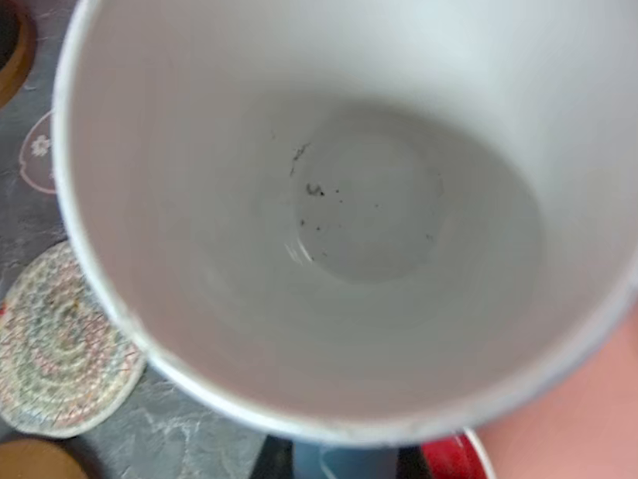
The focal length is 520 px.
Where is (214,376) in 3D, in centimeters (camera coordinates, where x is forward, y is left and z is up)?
(6.4, 1.2, -1.4)

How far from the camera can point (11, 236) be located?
0.359 metres

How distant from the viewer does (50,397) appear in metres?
0.320

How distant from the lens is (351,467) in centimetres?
8.0

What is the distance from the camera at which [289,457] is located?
0.081m

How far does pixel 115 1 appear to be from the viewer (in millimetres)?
70

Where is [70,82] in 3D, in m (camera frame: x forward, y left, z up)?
(0.068, 0.033, 0.020)

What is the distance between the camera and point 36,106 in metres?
0.383

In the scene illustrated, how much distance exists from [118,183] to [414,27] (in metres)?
0.060

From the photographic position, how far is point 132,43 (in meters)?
0.076

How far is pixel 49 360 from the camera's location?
32.6cm

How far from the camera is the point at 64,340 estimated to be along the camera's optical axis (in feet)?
1.073

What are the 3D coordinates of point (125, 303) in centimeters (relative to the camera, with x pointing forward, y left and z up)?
(6.6, 2.3, -0.7)
